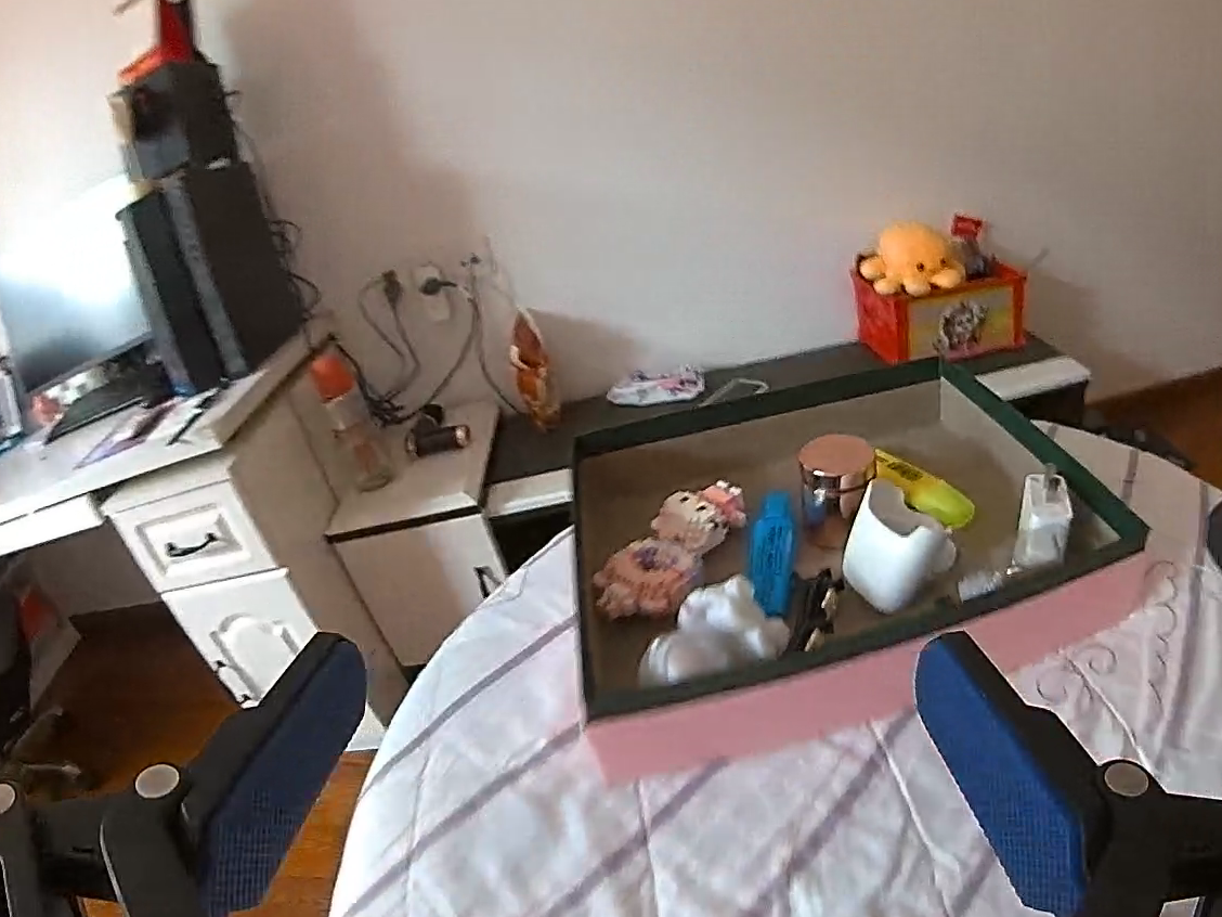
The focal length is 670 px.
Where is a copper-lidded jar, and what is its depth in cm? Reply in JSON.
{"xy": [834, 463], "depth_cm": 36.1}
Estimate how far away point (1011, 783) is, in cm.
7.0
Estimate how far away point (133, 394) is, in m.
1.085
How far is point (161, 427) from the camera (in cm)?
87.0
